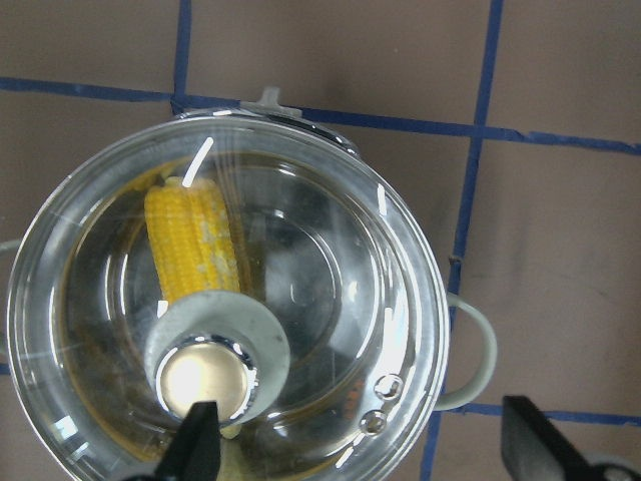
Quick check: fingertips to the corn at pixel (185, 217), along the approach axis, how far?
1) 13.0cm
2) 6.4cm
1) 13.0cm

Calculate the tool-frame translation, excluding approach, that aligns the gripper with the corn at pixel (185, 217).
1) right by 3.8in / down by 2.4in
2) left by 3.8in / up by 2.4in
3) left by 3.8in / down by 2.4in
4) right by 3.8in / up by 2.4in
2) left by 3.8in / up by 2.4in

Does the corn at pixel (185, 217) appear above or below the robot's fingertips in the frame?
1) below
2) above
2) above

